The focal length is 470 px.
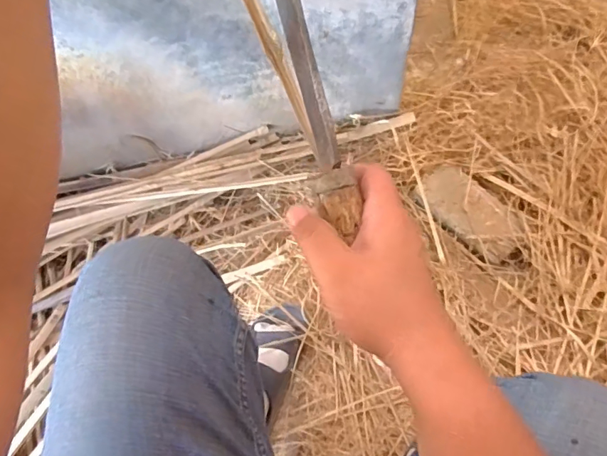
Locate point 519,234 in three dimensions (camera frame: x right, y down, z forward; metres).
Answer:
(0.372, 0.010, 0.818)

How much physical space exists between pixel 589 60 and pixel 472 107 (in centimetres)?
25.8

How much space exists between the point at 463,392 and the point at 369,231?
105 millimetres

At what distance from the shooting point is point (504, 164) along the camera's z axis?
0.90 meters

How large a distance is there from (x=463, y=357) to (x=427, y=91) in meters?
0.89

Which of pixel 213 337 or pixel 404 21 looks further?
pixel 404 21

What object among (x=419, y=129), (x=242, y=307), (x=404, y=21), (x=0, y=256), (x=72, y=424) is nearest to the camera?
(x=0, y=256)

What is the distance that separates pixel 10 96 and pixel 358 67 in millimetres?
772

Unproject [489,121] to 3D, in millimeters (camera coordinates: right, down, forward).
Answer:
(358, -205, 914)

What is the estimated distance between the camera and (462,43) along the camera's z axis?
1.11 m

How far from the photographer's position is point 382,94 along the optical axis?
36.97 inches

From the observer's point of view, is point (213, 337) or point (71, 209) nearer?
point (213, 337)

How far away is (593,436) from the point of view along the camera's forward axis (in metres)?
0.33

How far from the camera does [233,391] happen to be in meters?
0.44

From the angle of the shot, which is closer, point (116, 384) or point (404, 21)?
point (116, 384)

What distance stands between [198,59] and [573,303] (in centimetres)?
73.3

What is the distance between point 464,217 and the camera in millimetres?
867

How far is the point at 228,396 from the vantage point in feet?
1.42

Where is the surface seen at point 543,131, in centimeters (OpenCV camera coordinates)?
(46.0, -18.5, 91.0)

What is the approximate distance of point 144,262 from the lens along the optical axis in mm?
432

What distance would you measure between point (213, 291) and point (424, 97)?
2.496 feet

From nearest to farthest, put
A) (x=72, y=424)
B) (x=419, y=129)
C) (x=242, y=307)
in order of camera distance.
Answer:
(x=72, y=424), (x=242, y=307), (x=419, y=129)

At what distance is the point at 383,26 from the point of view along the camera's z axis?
787 millimetres
